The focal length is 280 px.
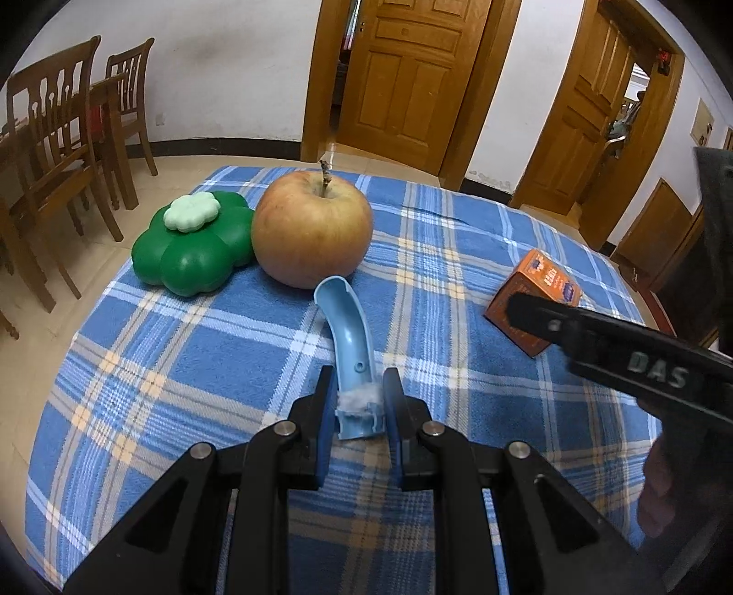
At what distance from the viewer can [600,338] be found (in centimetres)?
6.8

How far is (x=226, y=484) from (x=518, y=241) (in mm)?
291

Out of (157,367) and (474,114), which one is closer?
(157,367)

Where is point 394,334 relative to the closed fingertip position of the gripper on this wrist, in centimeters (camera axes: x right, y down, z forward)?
(1.8, -1.7, 2.6)

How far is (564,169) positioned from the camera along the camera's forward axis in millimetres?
1583

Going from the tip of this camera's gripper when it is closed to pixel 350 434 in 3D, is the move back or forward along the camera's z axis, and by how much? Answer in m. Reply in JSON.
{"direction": "back", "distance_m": 0.018}

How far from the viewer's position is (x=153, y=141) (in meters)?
1.385

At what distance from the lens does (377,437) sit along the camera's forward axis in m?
0.117

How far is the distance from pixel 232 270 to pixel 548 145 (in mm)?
1850

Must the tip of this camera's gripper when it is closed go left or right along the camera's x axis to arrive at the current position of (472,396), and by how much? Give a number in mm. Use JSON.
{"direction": "right", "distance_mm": 58}

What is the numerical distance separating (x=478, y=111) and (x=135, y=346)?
169.0cm

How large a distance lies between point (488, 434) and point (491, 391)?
2.6cm

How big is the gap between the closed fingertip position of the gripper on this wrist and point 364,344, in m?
0.015

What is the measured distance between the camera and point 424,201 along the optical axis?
25.5 centimetres

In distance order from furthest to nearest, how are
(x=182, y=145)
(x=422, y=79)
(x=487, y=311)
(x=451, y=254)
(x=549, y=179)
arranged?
(x=549, y=179) → (x=182, y=145) → (x=422, y=79) → (x=451, y=254) → (x=487, y=311)

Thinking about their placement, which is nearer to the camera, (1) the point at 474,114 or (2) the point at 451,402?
(2) the point at 451,402

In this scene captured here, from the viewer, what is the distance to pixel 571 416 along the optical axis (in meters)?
0.134

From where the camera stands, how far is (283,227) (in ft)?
0.419

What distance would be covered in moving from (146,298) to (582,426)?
29.1 centimetres

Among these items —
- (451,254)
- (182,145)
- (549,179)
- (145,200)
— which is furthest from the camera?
(549,179)

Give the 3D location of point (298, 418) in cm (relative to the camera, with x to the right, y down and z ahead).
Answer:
(-2.2, 3.9, 8.7)

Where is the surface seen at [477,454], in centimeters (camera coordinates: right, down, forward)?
(3.3, 4.5, 6.9)

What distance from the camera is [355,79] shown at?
1448 mm

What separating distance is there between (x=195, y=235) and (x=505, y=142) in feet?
5.570

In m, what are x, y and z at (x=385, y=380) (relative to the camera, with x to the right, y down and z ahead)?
(0.009, 0.032, 0.111)

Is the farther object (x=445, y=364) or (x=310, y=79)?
(x=310, y=79)

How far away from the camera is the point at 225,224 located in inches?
6.16
